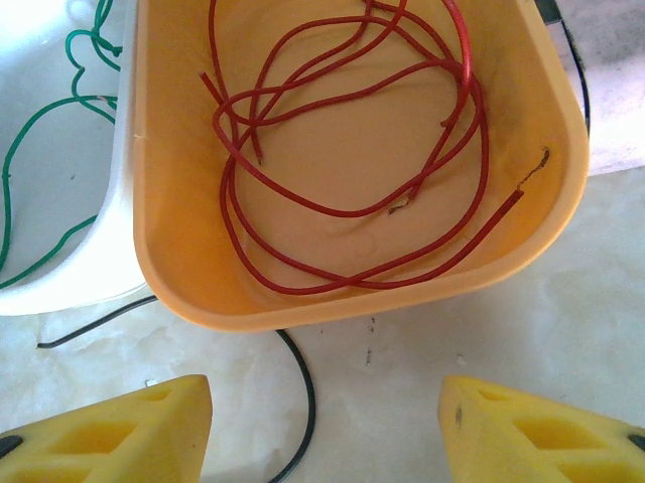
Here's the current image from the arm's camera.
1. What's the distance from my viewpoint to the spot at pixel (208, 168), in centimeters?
About 21.3 centimeters
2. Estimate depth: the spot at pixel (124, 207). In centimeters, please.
About 16.8 centimeters
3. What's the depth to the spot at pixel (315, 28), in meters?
About 0.243 meters
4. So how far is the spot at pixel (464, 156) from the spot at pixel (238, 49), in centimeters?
About 16.1 centimeters
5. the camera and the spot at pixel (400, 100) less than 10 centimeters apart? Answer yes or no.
No
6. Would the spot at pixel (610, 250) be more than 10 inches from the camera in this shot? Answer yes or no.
No
